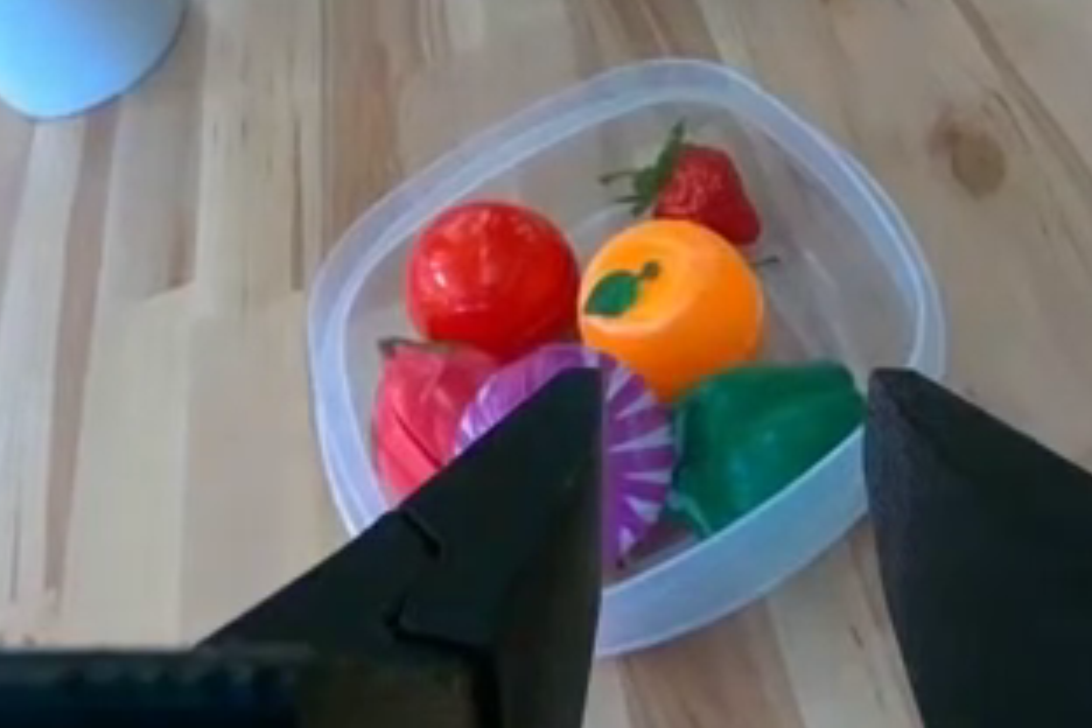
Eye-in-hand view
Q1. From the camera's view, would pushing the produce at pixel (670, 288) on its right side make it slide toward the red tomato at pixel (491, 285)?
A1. yes

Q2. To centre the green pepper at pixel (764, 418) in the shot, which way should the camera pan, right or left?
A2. right

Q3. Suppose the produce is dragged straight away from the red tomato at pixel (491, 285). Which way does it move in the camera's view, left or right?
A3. right

